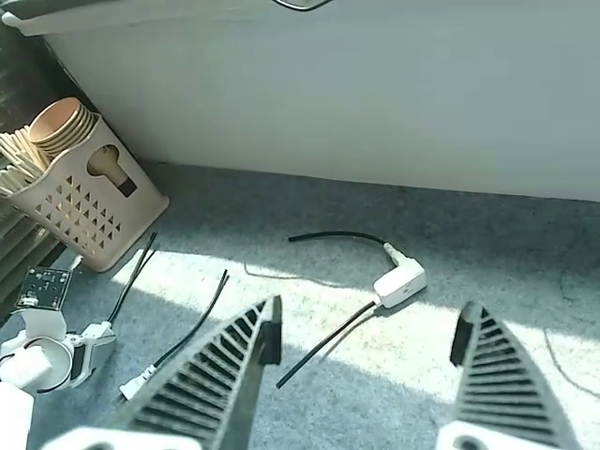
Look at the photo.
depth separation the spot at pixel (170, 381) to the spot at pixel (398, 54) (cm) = 27
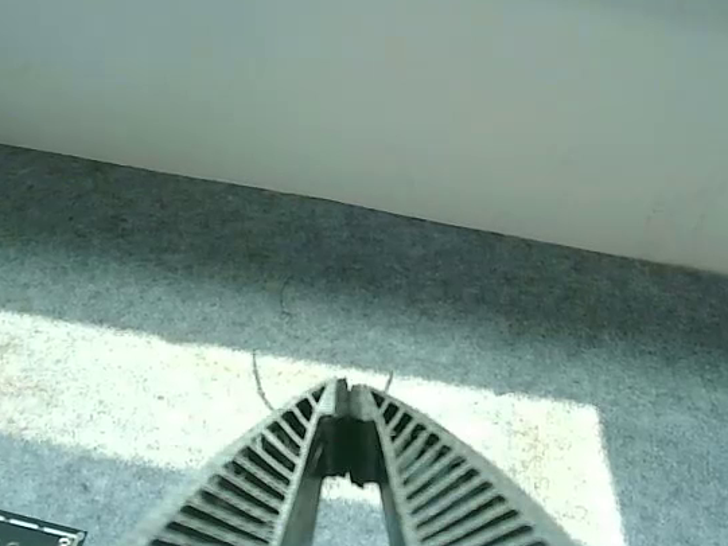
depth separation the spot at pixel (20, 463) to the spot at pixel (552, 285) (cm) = 11
